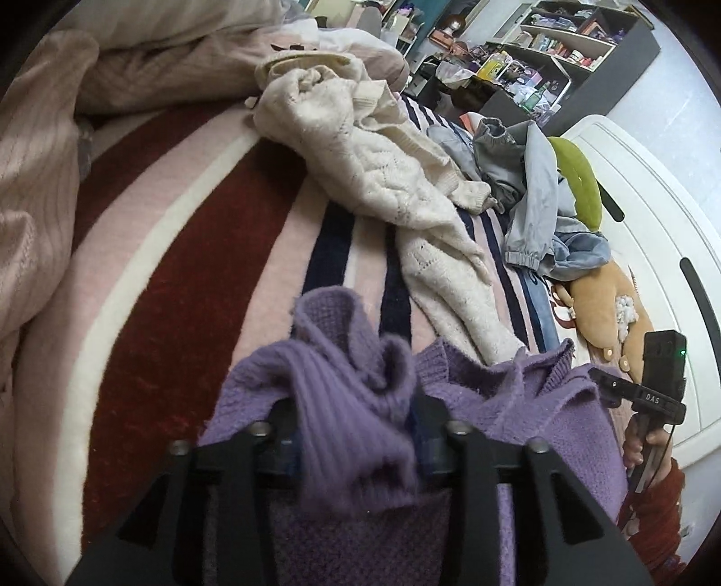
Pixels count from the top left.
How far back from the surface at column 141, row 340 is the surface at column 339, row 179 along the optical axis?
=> 91 millimeters
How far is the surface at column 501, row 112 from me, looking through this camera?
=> 925 millimeters
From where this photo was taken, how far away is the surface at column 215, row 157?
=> 229 millimeters
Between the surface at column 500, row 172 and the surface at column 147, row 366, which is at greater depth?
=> the surface at column 500, row 172
